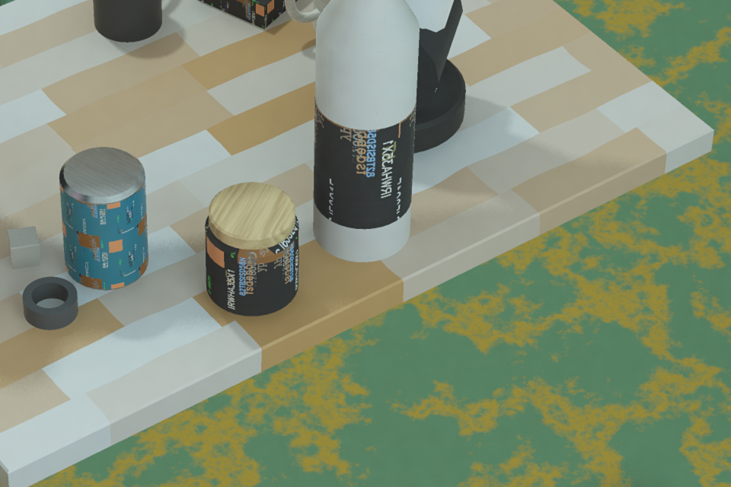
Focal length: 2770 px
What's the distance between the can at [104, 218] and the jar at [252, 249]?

0.13 m

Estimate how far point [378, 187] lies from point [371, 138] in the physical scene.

0.06 m

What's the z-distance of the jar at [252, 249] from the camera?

2.37 m

